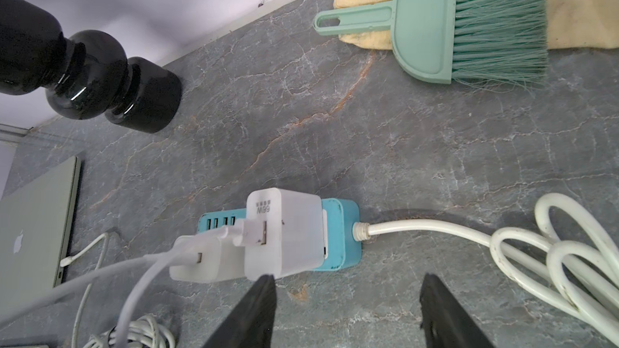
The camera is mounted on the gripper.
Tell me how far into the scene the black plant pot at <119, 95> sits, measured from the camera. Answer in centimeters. 32.2 centimeters
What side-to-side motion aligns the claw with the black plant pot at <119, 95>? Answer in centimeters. 27.9 centimeters to the left
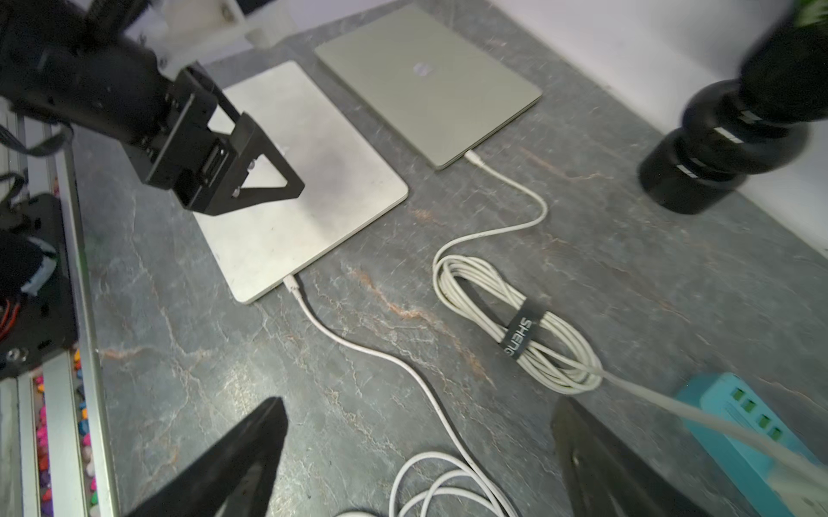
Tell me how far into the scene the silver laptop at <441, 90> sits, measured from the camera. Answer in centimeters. 42.2 centimeters
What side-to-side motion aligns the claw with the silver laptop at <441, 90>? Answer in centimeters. 3.6 centimeters to the right
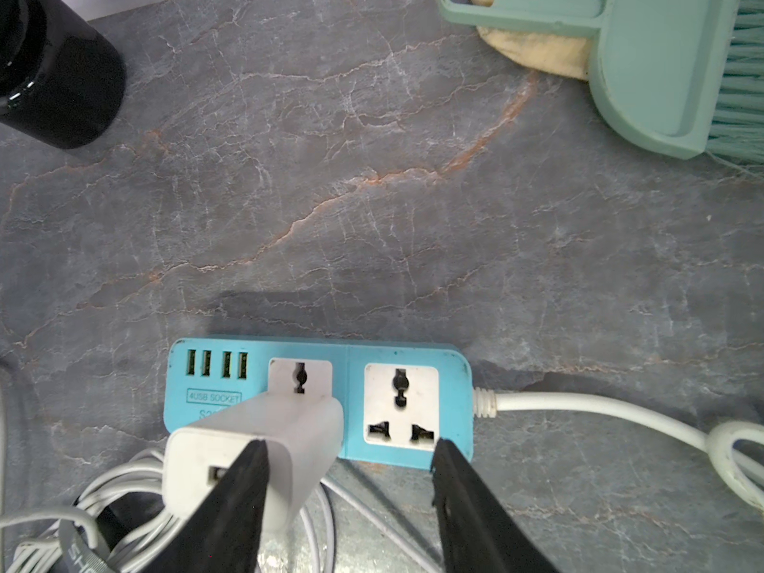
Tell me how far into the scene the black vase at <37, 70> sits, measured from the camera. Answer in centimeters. 20.5 centimeters
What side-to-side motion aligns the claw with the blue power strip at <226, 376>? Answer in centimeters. 6.3 centimeters to the left
